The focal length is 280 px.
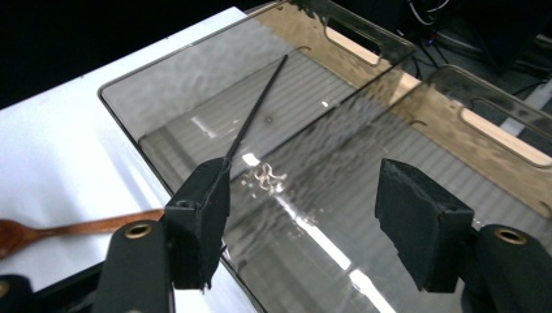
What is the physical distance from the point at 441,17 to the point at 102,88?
1531 mm

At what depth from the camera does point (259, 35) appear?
1.100ft

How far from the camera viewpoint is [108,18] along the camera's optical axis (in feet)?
1.633

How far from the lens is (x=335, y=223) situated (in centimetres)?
25.2

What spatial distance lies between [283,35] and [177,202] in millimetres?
339

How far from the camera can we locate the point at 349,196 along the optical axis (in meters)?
0.267

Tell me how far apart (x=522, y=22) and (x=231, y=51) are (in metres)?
1.288

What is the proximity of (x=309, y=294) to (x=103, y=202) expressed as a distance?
0.681 ft

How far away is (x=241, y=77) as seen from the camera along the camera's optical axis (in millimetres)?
355

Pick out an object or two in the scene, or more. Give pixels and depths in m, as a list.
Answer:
- black chopstick (255,107): 0.329 m

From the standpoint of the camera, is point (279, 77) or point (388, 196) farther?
point (279, 77)

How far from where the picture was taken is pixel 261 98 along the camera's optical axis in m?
0.336

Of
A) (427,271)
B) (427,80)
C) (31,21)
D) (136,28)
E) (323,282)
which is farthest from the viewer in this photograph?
(136,28)

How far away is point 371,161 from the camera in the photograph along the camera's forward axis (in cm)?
28.8

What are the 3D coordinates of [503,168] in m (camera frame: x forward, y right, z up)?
(0.266, 0.216, -0.012)

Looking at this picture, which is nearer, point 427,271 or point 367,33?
point 427,271

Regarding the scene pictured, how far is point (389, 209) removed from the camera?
0.094m

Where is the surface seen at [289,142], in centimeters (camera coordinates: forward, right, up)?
(21.3, 1.0, 1.0)
